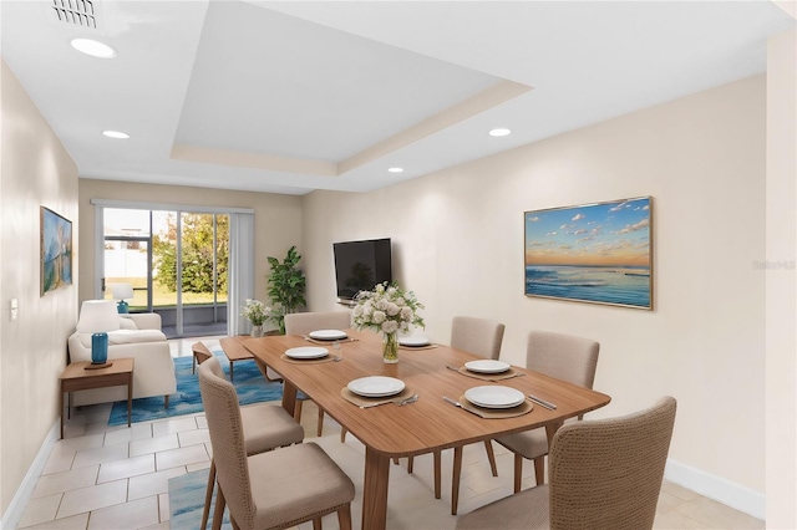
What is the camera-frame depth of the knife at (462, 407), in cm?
169.4
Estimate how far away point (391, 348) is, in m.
2.330
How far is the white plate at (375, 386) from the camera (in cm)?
181.1
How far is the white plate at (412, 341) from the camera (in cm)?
276.6
